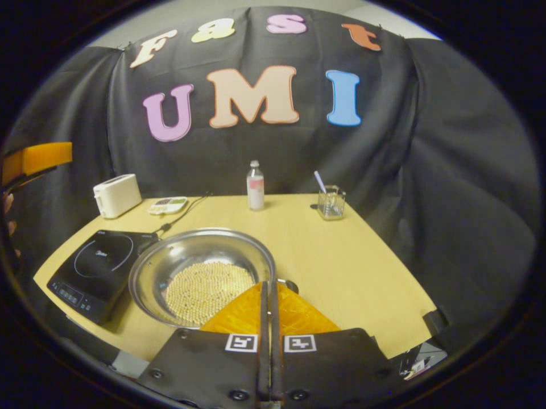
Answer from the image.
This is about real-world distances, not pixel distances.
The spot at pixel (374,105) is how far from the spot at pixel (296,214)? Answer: 0.661 metres
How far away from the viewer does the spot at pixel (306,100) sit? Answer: 0.630 metres
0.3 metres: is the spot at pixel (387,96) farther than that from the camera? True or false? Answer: True
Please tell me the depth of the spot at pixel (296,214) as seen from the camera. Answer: 0.653 metres
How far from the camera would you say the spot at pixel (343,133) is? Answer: 0.696 metres
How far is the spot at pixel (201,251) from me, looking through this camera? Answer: 0.358 metres
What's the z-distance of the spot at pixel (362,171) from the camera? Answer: 0.774 metres
